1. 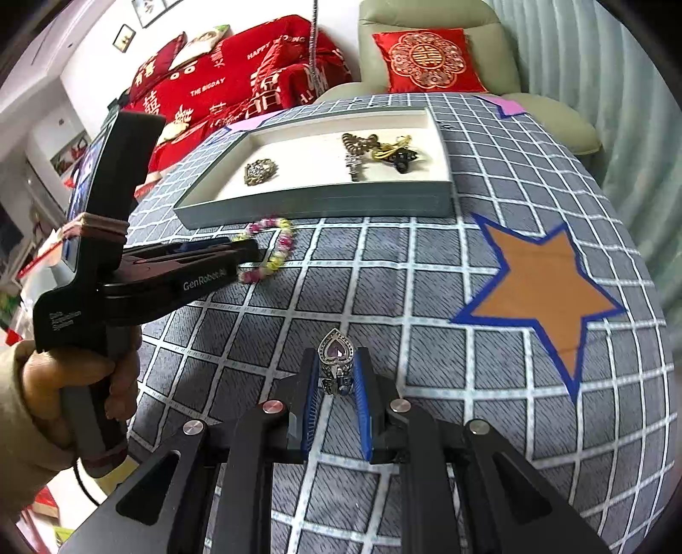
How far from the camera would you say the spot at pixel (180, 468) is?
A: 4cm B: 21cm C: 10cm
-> A
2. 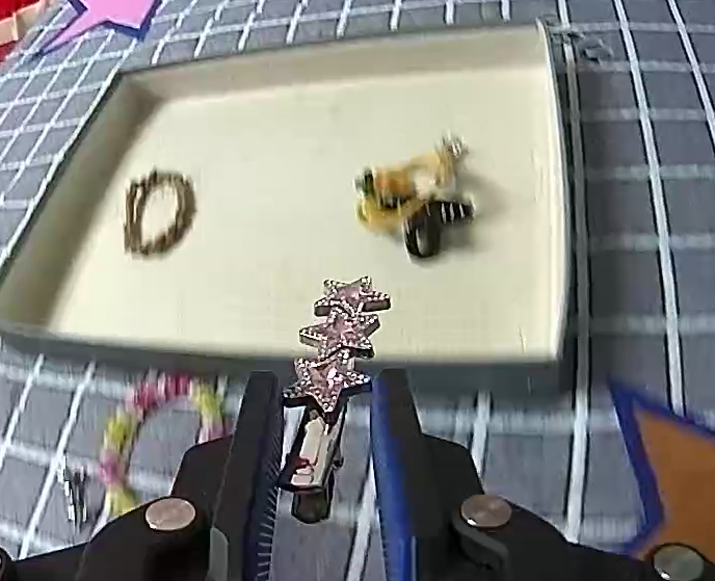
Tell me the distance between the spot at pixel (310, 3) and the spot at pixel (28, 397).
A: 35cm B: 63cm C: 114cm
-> A
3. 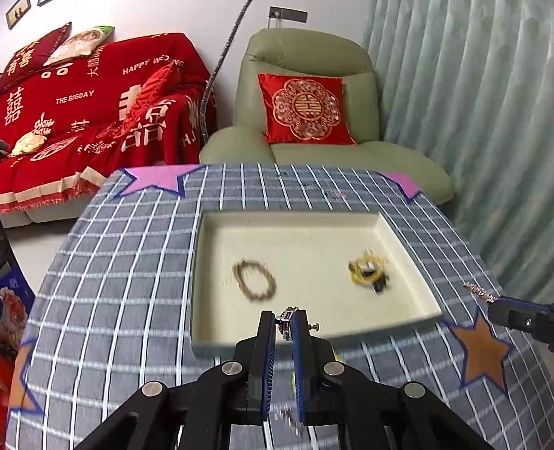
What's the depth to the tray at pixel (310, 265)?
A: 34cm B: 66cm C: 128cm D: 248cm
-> A
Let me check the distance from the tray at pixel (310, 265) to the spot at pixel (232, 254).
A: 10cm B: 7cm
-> A
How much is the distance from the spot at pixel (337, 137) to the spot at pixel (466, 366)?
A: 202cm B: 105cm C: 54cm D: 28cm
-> B
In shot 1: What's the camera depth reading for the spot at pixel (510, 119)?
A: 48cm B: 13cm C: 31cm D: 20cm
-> C
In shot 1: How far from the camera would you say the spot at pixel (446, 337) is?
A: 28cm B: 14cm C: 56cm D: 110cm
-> B
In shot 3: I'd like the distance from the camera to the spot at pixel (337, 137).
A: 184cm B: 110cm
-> B
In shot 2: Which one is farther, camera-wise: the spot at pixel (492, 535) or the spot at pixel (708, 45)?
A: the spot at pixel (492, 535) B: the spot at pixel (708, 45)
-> B
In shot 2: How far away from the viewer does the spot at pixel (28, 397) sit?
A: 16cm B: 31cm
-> B
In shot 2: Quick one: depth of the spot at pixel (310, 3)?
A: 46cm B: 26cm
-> A
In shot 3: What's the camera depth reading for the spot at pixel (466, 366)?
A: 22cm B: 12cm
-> A
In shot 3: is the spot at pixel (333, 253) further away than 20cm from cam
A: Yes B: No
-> A
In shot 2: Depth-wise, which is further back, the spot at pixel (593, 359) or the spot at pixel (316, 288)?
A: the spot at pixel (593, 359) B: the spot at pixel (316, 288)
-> B
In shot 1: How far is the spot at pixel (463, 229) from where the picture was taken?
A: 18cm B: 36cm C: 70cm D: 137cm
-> A
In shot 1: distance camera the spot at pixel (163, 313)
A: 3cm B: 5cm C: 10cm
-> C
